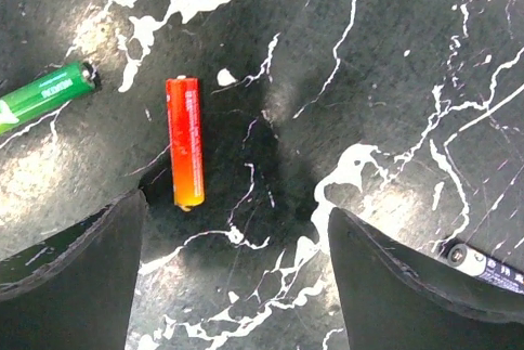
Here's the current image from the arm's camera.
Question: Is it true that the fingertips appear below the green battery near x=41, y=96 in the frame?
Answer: Yes

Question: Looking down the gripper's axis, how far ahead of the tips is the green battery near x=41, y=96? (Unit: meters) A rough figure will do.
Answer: 0.02 meters

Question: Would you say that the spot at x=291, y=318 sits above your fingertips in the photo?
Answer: No

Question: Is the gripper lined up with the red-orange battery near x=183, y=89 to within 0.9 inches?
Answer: No

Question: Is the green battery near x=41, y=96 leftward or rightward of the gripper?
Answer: Left

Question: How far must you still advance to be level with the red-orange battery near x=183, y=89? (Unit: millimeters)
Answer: 26 millimeters

